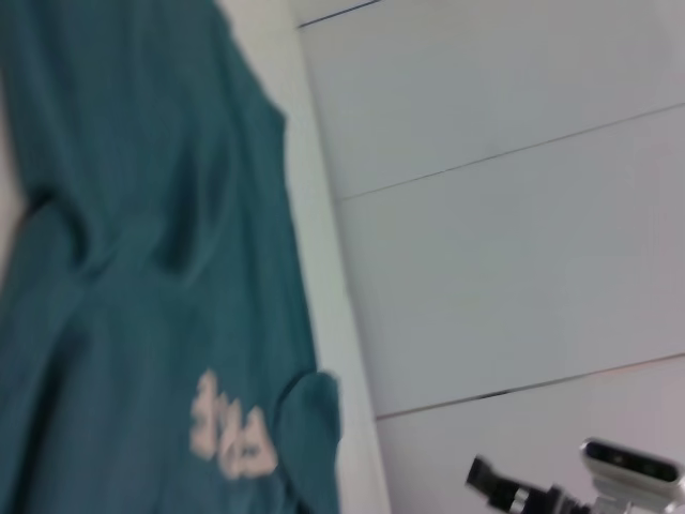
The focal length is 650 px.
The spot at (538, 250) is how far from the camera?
The spot at (538, 250) sits about 102.8 centimetres away.
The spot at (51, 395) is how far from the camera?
The spot at (51, 395) sits about 24.6 centimetres away.
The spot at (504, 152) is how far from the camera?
The spot at (504, 152) sits about 110.1 centimetres away.
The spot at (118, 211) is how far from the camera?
The spot at (118, 211) sits about 31.0 centimetres away.
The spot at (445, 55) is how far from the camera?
The spot at (445, 55) sits about 119.3 centimetres away.
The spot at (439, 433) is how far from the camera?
The spot at (439, 433) sits about 96.8 centimetres away.
